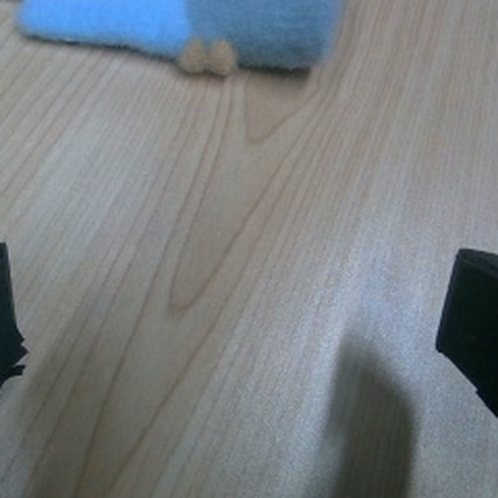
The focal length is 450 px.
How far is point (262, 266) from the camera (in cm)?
11.7
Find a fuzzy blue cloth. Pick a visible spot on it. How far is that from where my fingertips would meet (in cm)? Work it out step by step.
Where the fingertips would meet: pixel (223, 279), depth ≈ 11.4 cm
Fuzzy blue cloth: pixel (277, 32), depth ≈ 13.7 cm
Ahead = object depth - fingertip depth = 13.7 - 11.4 = 2.3 cm
Right of the fingertips ≈ 1.9 cm
Down from the fingertips ≈ -7.4 cm
Distance = √(ahead² + right² + down²) = √(2.3² + 1.9² + (-7.4)²) = 8.0 cm
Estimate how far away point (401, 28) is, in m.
0.16
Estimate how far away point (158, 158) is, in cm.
13.3
